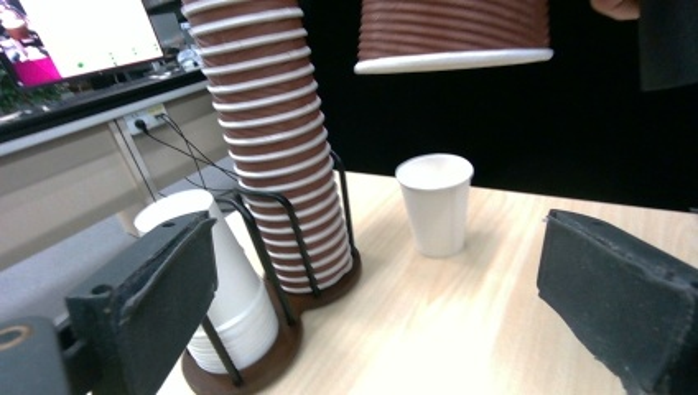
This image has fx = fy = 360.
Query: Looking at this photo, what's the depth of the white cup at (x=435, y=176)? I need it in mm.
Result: around 379 millimeters
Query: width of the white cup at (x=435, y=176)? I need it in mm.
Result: around 60 millimeters
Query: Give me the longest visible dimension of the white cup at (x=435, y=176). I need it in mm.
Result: around 105 millimeters
